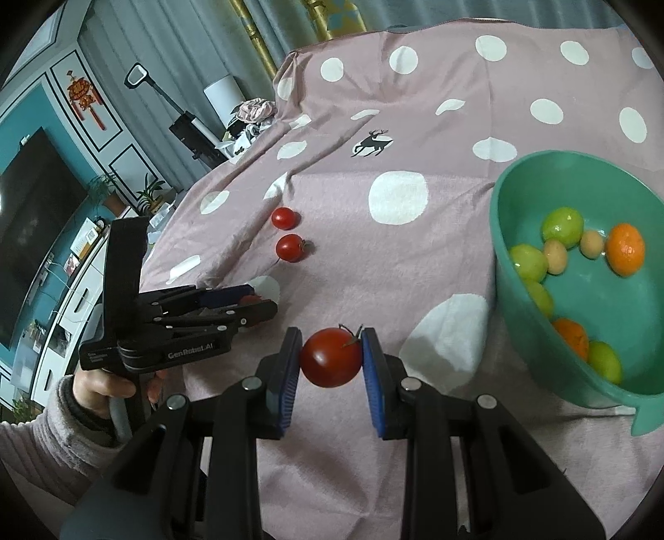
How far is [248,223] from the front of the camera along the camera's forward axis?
308mm

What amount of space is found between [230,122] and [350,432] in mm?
938

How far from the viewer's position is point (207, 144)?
1206 mm

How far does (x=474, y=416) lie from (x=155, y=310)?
0.723ft

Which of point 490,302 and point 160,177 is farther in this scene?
point 160,177

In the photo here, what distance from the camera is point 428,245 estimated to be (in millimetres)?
217

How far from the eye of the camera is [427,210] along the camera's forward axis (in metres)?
0.245

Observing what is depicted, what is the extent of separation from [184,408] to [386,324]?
6.06 inches

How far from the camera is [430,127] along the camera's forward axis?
36.0 centimetres

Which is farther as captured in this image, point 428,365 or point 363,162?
point 363,162

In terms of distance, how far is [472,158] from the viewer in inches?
10.93

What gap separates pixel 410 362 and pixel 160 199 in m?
2.543

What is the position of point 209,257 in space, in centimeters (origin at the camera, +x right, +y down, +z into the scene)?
(-18.2, -2.0, 34.3)

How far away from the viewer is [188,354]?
14.1 centimetres

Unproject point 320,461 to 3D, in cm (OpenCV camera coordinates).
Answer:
(-0.8, 11.1, 12.0)

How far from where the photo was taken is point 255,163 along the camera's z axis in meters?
0.510

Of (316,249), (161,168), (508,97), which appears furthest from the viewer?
(161,168)

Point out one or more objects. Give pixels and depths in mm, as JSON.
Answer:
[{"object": "red tomato", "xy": [331, 357], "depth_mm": 104}, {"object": "vacuum", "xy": [183, 121], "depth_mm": 1041}, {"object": "green bowl", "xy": [515, 274], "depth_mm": 98}]
